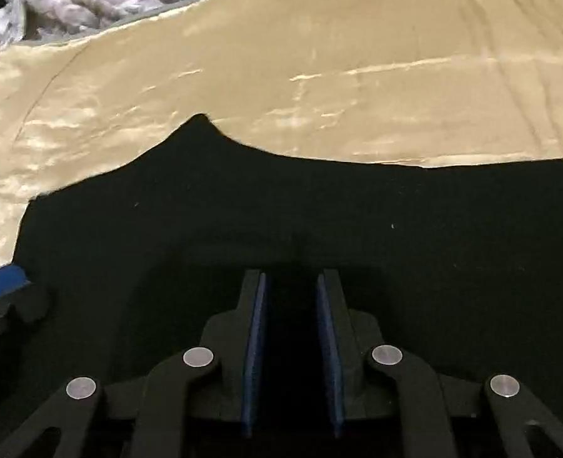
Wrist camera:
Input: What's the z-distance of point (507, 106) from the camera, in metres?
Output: 0.151 m
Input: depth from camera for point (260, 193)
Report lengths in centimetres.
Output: 15.3 cm
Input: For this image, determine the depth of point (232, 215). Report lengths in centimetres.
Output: 15.2 cm
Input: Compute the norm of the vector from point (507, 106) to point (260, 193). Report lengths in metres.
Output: 0.122 m
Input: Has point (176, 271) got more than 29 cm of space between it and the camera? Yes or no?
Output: no
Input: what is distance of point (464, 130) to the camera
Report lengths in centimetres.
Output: 15.3 cm
